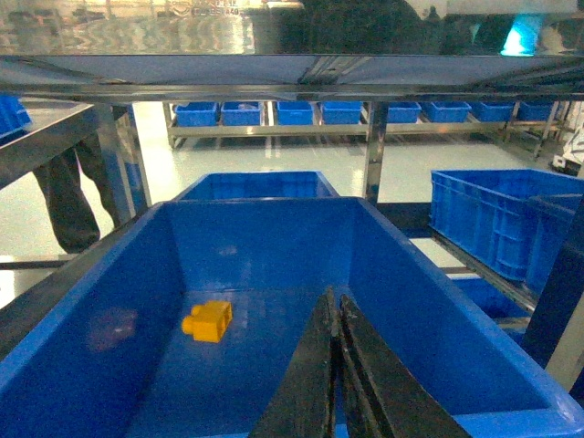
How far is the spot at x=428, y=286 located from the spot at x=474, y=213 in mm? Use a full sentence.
The Euclidean distance from the spot at x=428, y=286 to the spot at x=474, y=213 measures 573mm.
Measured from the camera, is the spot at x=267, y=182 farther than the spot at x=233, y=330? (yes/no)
yes
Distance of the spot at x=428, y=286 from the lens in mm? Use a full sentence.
The spot at x=428, y=286 appears at a camera distance of 362mm.
